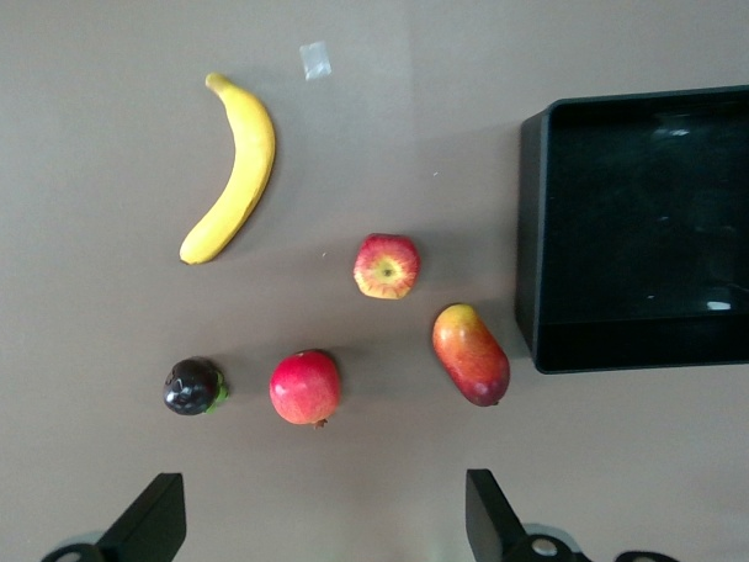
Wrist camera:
Would sliding the curved yellow banana a little leftward in the image bring it nearer to the oval red-and-yellow fruit @ <468, 350>? Return JSON.
Answer:
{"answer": "no"}
Reading the image line by line, starting at the top like a page of text, which of the oval red-and-yellow fruit @ <468, 350> or the curved yellow banana comes earlier? Return JSON.
Answer:
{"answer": "the curved yellow banana"}
If the oval red-and-yellow fruit @ <468, 350> tows the curved yellow banana behind it, which way is the pair heading in the image, left or right? Return JSON.
Answer:
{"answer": "right"}
Viewed upside down, would the oval red-and-yellow fruit @ <468, 350> look higher in the photo than the curved yellow banana? Return JSON.
Answer:
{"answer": "yes"}
